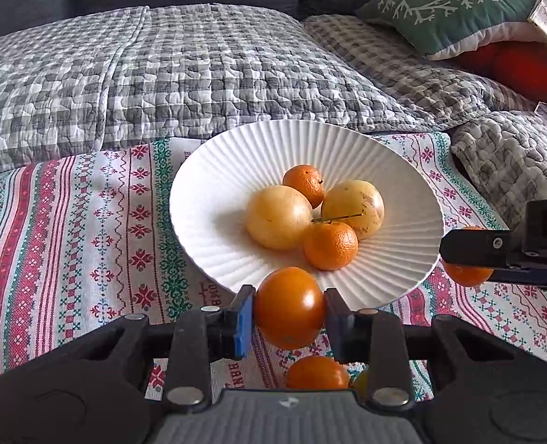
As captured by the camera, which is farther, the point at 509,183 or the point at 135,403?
the point at 509,183

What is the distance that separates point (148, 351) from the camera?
3.55 inches

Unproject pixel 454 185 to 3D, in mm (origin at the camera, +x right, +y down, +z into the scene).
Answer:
(199, -39, 346)

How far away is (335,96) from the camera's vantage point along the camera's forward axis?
37.9 centimetres

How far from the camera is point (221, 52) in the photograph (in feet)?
1.347

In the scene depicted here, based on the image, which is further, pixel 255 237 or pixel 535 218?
pixel 255 237

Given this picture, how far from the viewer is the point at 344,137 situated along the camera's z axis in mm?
327

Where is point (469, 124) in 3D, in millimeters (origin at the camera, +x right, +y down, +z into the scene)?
(243, -121, 372)

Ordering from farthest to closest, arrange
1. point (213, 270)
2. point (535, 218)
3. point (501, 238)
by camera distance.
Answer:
1. point (213, 270)
2. point (501, 238)
3. point (535, 218)

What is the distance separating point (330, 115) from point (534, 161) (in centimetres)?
24.4

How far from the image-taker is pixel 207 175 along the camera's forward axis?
278mm

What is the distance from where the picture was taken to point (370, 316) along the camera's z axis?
106mm

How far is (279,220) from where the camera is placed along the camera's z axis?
0.237m

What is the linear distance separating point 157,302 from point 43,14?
79.4cm

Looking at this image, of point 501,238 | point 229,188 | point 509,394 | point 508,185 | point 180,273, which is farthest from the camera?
point 508,185

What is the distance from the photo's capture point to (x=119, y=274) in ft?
0.763

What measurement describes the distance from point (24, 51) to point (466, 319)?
0.719 meters

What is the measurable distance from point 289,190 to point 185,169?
0.085 metres

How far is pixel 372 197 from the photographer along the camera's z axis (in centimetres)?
25.1

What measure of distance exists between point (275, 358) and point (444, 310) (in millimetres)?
136

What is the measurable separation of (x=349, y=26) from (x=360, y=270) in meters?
0.634

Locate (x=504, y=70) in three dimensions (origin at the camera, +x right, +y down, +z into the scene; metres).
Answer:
(0.399, -0.262, 0.466)

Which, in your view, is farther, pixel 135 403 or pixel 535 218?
pixel 535 218
